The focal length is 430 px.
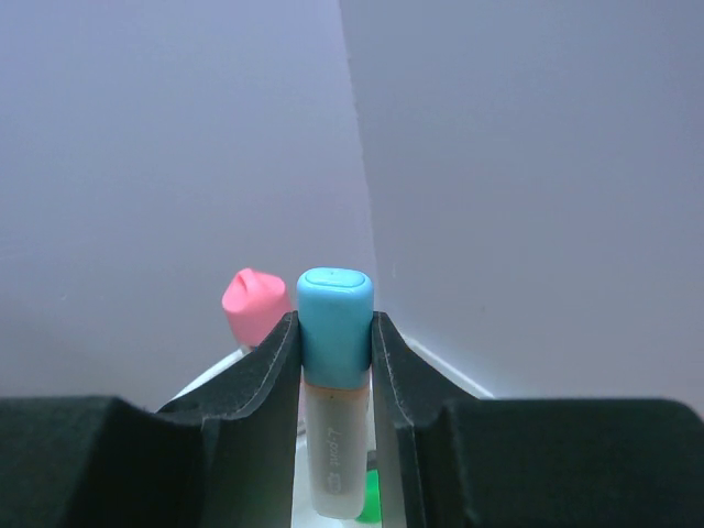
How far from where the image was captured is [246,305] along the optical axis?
0.865 feet

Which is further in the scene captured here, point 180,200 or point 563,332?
point 180,200

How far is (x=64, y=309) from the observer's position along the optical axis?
0.470 m

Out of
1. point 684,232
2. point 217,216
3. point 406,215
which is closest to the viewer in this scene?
point 684,232

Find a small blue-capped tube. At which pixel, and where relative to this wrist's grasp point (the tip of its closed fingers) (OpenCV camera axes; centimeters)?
[332, 380], offset (-0.1, 1.8, -0.8)

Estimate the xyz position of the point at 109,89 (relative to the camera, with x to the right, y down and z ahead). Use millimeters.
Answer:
(-242, -174, 420)

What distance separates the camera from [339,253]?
2.178ft

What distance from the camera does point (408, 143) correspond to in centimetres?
53.3

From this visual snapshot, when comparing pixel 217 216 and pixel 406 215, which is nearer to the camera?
pixel 217 216

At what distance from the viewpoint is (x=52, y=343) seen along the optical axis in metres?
0.476

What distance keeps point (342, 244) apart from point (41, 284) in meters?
0.381

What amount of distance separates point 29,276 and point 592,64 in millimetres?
553

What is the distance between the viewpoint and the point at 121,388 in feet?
1.776

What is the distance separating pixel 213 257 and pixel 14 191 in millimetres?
211

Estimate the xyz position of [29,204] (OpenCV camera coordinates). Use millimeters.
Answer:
(-318, -61, 417)

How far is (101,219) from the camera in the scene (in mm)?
458

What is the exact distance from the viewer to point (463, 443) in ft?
0.108

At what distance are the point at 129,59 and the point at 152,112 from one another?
5.2 centimetres
